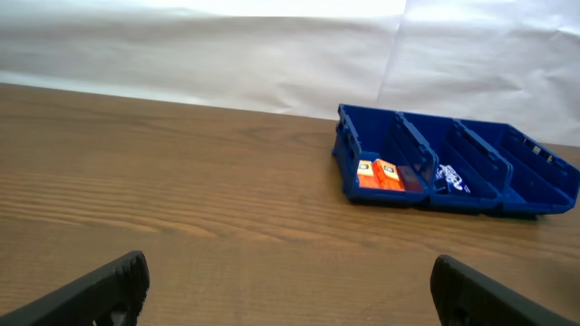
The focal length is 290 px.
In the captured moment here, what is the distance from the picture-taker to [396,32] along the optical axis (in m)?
0.527

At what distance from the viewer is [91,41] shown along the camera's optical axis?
0.536 metres

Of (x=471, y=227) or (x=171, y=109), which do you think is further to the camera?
(x=171, y=109)

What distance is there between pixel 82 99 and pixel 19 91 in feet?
0.381

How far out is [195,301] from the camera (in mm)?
252

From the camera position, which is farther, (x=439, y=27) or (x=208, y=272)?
(x=439, y=27)

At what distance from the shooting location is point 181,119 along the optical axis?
1.746ft

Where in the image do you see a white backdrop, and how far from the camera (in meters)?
(200, 54), 0.550 meters

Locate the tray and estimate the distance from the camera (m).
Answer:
(453, 163), 0.460 m

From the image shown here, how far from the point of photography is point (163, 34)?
1.745 feet

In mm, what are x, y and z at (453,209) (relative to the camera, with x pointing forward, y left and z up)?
(400, -232, -63)

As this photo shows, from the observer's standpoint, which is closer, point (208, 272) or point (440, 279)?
point (440, 279)

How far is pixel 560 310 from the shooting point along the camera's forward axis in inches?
11.48

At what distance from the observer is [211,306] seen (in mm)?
250

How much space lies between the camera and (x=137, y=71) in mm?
564

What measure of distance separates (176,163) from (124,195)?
0.086 m

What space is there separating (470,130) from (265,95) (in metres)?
0.364

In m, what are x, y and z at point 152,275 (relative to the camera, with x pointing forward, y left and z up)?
(0.267, 0.121, -0.102)

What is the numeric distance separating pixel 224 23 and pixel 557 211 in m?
0.581
